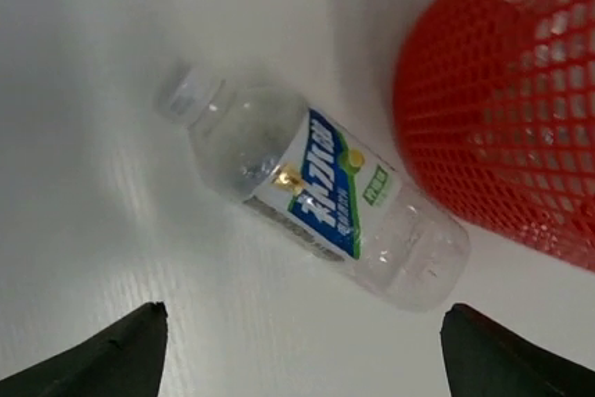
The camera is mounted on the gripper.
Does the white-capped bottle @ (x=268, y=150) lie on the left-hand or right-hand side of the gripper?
Left
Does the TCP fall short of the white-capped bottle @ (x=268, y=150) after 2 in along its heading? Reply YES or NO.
YES
